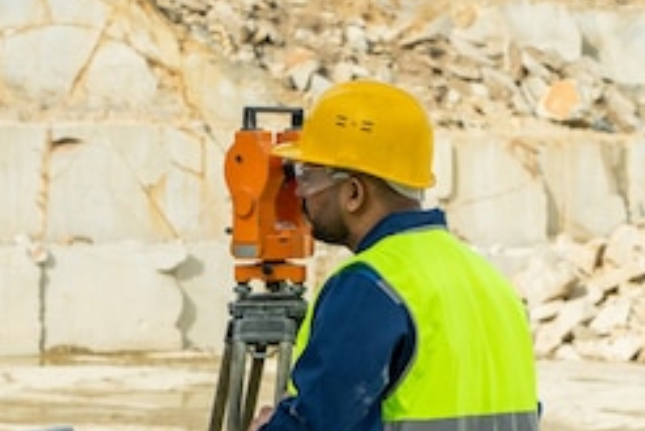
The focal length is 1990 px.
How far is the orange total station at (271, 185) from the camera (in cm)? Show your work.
Opposite edges: (259, 105), (273, 286)
Physical size ~ 30.4 cm
Size in pixels = sqrt((273 - 259)**2 + (286 - 105)**2) = 182 px
Distance from the camera = focal length * physical size / size in pixels = 1990 * 30.4 / 182 = 332.4 cm
